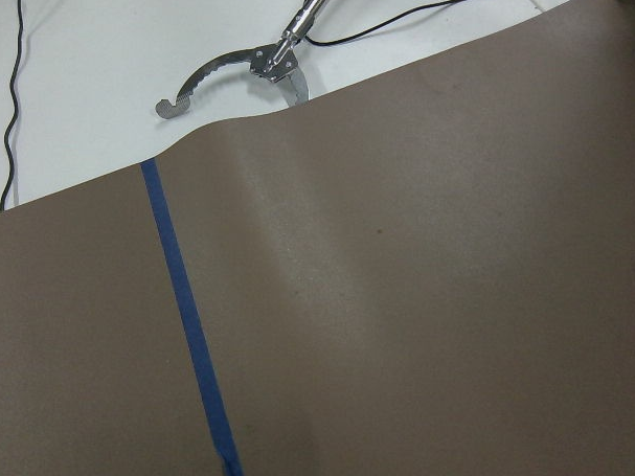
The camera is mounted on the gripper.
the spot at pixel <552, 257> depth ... 273 mm
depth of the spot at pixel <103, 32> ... 563 mm
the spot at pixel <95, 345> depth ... 275 mm
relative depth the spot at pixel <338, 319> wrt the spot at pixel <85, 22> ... -308 mm
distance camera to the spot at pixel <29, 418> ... 260 mm
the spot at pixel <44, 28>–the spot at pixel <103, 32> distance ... 79 mm
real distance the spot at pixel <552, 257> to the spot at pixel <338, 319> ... 125 mm
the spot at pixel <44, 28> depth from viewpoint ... 577 mm
